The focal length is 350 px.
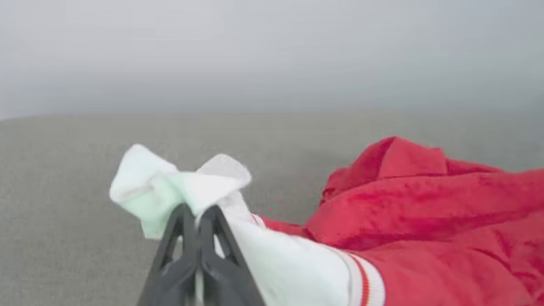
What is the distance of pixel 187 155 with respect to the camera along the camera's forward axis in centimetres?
40.6

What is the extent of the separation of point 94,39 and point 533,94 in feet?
2.370

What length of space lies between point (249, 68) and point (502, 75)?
403mm

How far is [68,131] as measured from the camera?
0.398 meters

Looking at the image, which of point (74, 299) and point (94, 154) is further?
point (94, 154)

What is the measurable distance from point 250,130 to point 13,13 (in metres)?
0.352

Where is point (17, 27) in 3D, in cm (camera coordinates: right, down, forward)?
(-34.6, -17.5, 41.9)

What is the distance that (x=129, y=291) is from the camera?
1.010 feet

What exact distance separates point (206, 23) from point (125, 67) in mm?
145

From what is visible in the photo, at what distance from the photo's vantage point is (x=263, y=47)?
1.663 feet

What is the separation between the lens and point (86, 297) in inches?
11.70

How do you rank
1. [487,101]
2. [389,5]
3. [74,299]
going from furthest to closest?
[487,101], [389,5], [74,299]

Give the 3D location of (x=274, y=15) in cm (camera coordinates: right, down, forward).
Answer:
(0.1, -17.9, 46.8)

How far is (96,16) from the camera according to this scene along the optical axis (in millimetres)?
424

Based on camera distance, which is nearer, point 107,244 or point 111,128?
point 107,244

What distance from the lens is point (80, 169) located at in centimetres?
37.0

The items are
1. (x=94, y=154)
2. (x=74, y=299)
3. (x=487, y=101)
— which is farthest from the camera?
(x=487, y=101)

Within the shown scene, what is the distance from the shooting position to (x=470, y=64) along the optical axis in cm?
59.1

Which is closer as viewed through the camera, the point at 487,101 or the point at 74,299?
the point at 74,299

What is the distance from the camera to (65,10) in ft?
1.347

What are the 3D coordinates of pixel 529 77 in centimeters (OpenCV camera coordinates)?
(40.8, -12.0, 63.6)

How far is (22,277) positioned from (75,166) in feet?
0.437

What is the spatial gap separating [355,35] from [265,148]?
21.4cm
